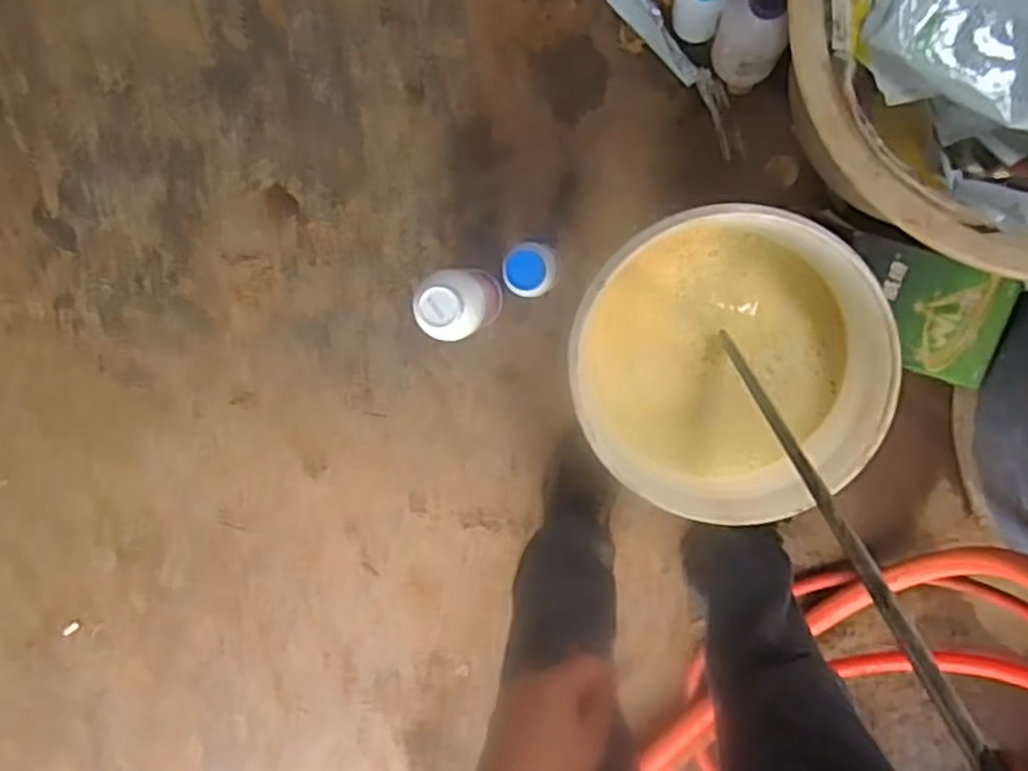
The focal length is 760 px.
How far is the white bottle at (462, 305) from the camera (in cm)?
102.8
